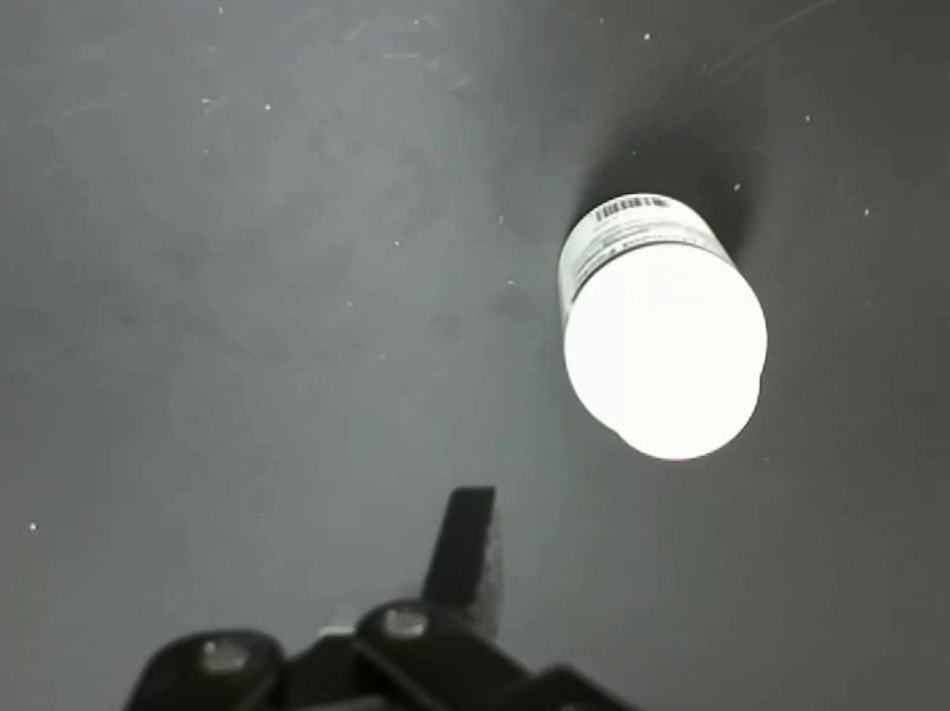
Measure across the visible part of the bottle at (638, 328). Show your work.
Real size ≈ 5.5 cm
Edge pixels: (563, 335), (765, 317)
Apparent size = √((765 - 563)² + (335 - 317)²) = 203 px
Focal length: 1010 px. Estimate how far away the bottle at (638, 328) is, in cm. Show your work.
Depth = focal length · real size / apparent size = 1010 · 5.5 / 203 = 27.4 cm
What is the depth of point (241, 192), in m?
0.328
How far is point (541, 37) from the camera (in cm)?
31.4
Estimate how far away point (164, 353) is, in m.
0.349
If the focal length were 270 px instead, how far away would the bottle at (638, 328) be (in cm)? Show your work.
Depth = focal length · real size / apparent size = 270 · 5.5 / 203 = 7.3 cm
